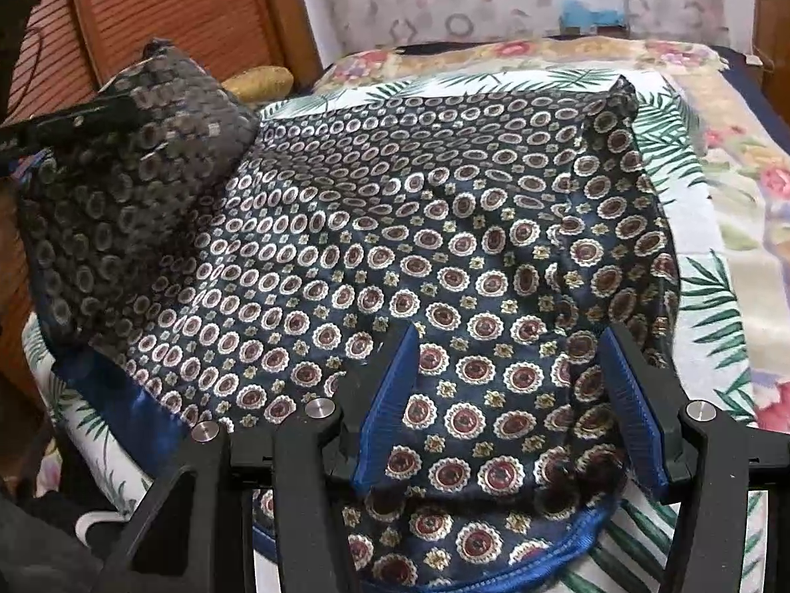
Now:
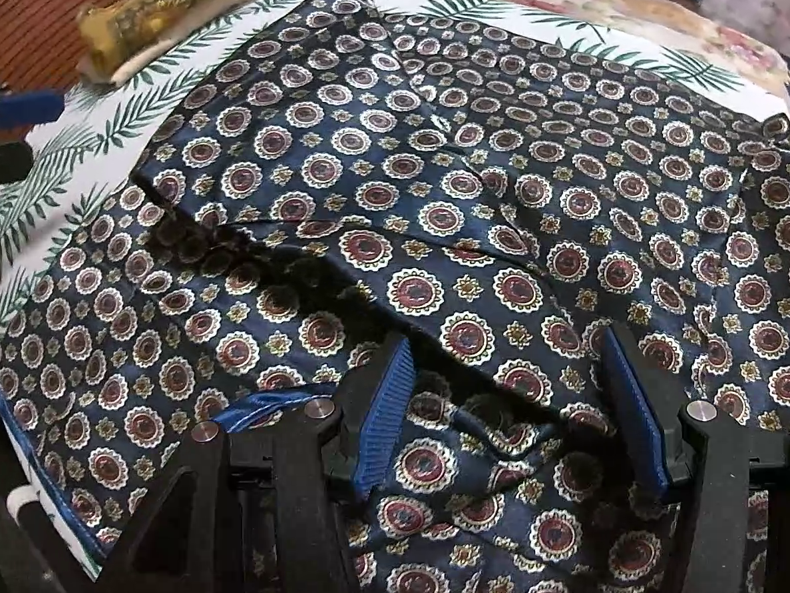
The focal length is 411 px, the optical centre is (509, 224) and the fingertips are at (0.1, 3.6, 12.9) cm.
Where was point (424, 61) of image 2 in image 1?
[369, 134]
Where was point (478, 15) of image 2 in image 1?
[405, 94]
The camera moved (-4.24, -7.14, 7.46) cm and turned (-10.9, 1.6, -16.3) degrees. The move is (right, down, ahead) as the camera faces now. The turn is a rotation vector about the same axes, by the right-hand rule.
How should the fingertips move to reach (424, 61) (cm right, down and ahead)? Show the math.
Same point in image 1: (369, 134)
Lens distortion: small
With the camera's turn undone = (369, 134) rotated by (10.9, -1.6, 16.3) degrees = (391, 5)
Shift in y = 5 - 61 = -56 px
Pixels from centre = 5 - 224 = -219 px
Depth = (focal length * move down - pixels from centre * move ahead) / shift = (411 * (-7.14) - (-219) * 7.46) / (-56) = (-2934.54 - (-1633.74)) / (-56) = -1300.8 / (-56) = 23.2 cm
Right of the camera ≈ -5.2 cm
Down from the camera ≈ -9.8 cm
Offset = (right, down, depth) - fingertips = (-5.2, -9.8, 23.2) - (0.1, 3.6, 12.9) = (-5.3, -13.4, 10.3) cm
Between the fingers? no
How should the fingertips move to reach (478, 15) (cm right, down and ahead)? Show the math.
Same point in image 1: (405, 94)
Lens distortion: too large to triangulate
Depth ≈ 30.0 cm
Right of the camera ≈ -2.5 cm
Down from the camera ≈ -16.8 cm
Offset = (right, down, depth) - fingertips = (-2.5, -16.8, 30.0) - (0.1, 3.6, 12.9) = (-2.6, -20.4, 17.1) cm
Between the fingers? no
